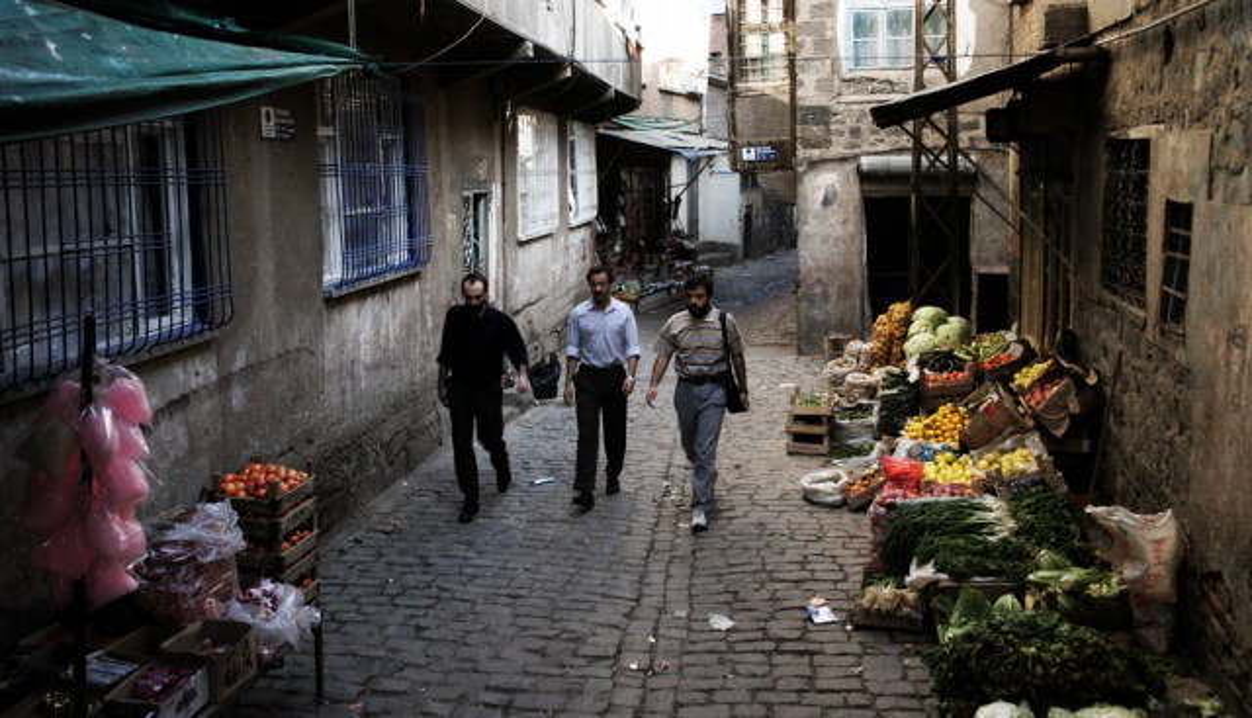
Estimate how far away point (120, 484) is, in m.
4.508
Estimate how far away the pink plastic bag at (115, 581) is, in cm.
458.6
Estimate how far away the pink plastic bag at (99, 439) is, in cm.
446.5
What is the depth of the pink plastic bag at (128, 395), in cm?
464.8
